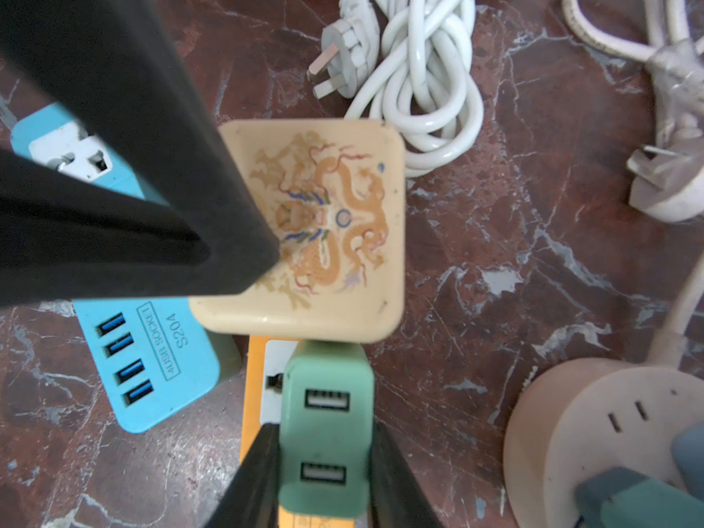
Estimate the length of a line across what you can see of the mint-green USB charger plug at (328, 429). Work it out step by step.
Real size ≈ 2.5 cm
Edges: (280, 427), (371, 431)
Size in pixels = √((371 - 280)² + (431 - 427)²) = 91 px
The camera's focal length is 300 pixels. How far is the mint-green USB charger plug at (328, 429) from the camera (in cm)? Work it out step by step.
Distance = focal length · real size / size in pixels = 300 · 2.5 / 91 = 8.2 cm
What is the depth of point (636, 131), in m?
0.176
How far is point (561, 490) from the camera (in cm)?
12.0
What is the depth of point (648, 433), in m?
0.123
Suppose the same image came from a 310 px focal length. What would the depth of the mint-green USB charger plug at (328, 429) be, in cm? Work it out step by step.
Distance = focal length · real size / size in pixels = 310 · 2.5 / 91 = 8.5 cm
